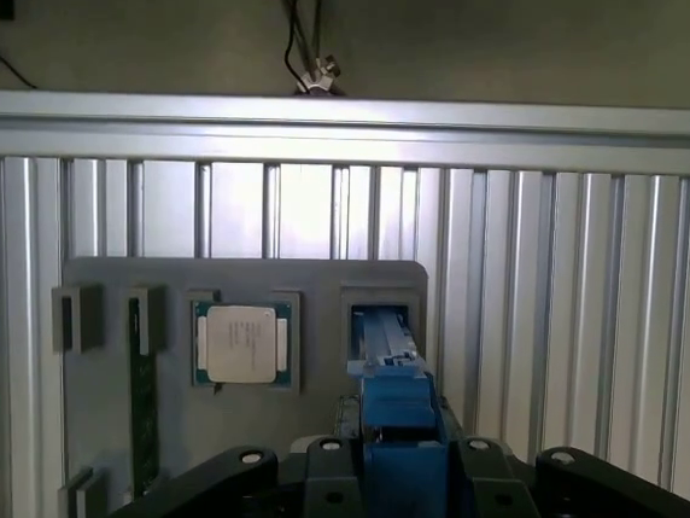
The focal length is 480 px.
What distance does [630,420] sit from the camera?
0.273m

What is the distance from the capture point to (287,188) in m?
0.272

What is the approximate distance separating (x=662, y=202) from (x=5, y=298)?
38.7 cm

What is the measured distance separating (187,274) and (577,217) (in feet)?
0.737

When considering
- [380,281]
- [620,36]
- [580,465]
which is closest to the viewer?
[580,465]

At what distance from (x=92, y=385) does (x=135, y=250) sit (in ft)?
0.265

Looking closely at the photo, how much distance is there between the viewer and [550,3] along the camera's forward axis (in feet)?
3.454

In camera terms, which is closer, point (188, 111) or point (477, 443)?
point (477, 443)

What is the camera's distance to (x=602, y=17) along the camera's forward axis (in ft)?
3.454

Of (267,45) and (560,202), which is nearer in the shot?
(560,202)

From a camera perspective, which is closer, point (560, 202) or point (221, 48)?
point (560, 202)

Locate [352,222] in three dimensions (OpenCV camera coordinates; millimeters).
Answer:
(5, -21, 272)

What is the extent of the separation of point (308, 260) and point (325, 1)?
3.231 feet

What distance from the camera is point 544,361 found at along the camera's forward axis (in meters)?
0.273

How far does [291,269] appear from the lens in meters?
0.267

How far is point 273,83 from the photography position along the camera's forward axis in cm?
108.4

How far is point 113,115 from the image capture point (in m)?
0.271

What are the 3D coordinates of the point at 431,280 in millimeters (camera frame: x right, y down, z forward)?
(50, 13, 273)

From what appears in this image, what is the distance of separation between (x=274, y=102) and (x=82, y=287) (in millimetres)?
144

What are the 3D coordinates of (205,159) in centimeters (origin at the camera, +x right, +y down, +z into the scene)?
(-7.9, -5.6, 27.2)

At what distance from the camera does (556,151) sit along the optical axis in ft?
0.878

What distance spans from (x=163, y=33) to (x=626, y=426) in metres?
1.169

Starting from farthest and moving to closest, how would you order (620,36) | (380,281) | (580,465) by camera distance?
(620,36) → (380,281) → (580,465)
